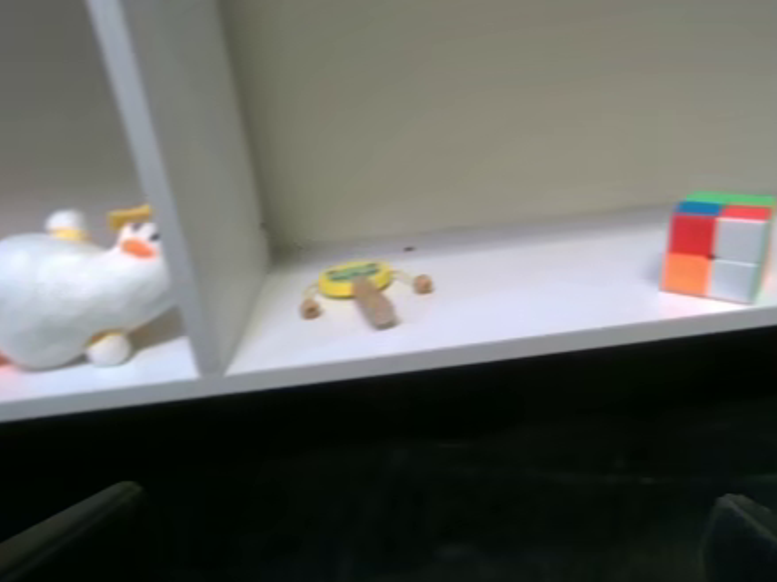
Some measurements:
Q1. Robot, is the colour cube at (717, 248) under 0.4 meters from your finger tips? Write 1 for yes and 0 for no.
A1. 1

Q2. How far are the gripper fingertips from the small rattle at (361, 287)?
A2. 0.293 meters

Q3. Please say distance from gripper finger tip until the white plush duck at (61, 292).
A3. 0.291 meters

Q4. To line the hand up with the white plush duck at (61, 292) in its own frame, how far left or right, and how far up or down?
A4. left 0.201 meters, down 0.059 meters

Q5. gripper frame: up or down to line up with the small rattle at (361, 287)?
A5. down

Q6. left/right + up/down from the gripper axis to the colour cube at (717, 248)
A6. right 0.157 meters, down 0.044 meters

